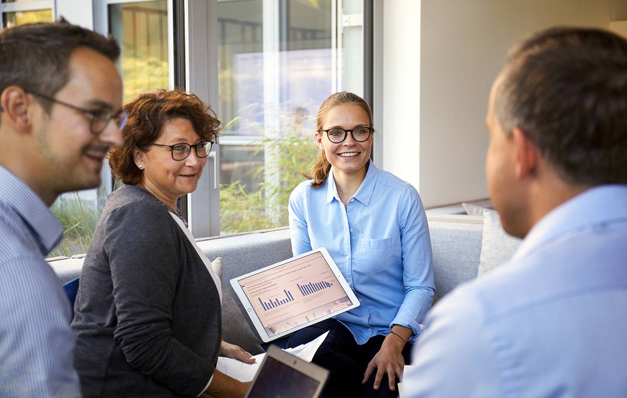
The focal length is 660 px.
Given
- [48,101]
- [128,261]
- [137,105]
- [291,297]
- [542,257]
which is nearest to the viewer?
[542,257]

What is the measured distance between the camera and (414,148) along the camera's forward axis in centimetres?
418

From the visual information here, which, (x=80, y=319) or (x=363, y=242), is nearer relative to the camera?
(x=80, y=319)

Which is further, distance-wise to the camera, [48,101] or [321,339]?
[321,339]

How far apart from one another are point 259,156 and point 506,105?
293 cm

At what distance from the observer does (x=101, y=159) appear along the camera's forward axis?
120cm

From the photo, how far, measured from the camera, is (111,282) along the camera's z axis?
5.52 feet

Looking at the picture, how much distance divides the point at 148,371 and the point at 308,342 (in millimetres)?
756

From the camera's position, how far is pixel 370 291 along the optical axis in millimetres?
2609

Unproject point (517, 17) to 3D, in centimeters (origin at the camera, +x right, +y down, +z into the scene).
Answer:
(156, -138, 505)

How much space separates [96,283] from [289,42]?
103 inches

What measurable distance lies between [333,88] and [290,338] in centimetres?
223

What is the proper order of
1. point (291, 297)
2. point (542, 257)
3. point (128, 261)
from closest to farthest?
point (542, 257), point (128, 261), point (291, 297)

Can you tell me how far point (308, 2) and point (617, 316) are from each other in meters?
3.67

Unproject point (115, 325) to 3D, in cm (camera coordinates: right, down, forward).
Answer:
(-50, 32, 169)

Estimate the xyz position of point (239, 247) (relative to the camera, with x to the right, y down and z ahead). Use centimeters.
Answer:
(-33, 21, 293)

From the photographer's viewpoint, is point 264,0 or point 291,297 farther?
point 264,0

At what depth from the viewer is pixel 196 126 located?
2012 millimetres

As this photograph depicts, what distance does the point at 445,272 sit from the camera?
3426 millimetres

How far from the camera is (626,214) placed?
2.59ft

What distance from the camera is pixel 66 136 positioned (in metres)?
1.11

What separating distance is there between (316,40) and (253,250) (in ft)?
5.77

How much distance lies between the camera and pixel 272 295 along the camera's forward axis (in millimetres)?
2543
